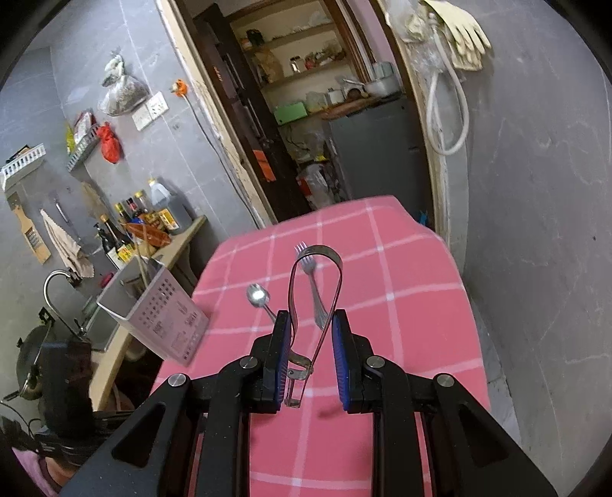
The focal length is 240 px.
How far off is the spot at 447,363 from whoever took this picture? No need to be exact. ~0.19 meters
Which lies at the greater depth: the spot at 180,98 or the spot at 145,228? the spot at 145,228
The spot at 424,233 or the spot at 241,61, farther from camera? the spot at 241,61
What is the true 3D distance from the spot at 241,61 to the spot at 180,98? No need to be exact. ~0.93 meters
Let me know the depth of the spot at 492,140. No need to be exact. ~0.47 meters
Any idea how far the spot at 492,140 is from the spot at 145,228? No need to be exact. ~1.21 meters
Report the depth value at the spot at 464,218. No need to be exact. ~0.83 meters
